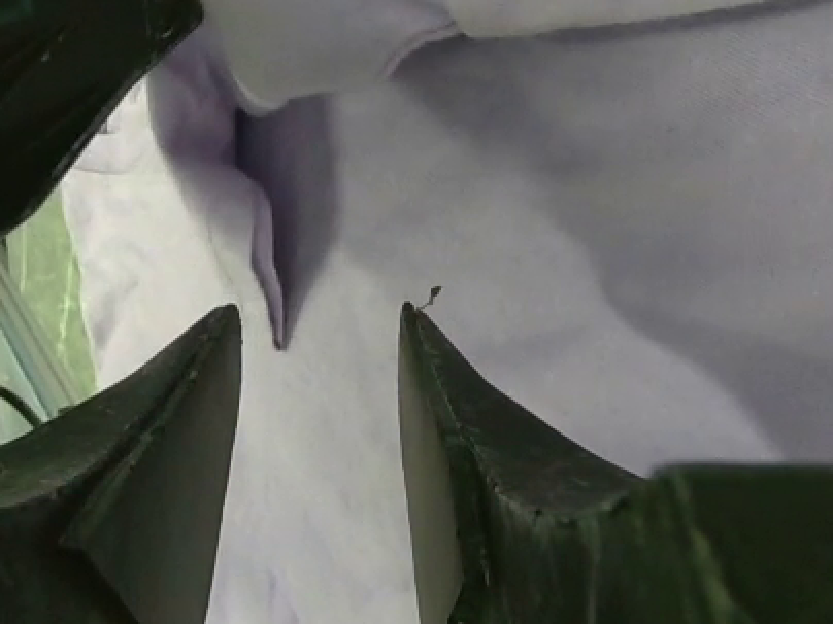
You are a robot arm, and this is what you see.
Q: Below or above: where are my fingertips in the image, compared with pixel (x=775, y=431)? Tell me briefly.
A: The fingertips appear above pixel (x=775, y=431) in the image.
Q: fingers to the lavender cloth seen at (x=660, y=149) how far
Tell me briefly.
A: Close to 2.7 in.
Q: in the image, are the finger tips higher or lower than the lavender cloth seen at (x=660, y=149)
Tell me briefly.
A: In the image, the finger tips appear lower than the lavender cloth seen at (x=660, y=149).
